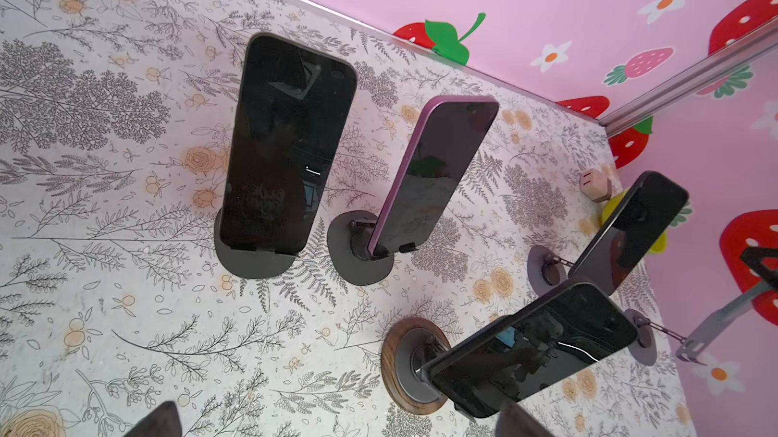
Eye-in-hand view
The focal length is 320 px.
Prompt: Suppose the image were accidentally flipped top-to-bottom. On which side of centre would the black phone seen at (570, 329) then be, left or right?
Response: right

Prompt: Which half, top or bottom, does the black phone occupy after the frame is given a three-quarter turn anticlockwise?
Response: bottom

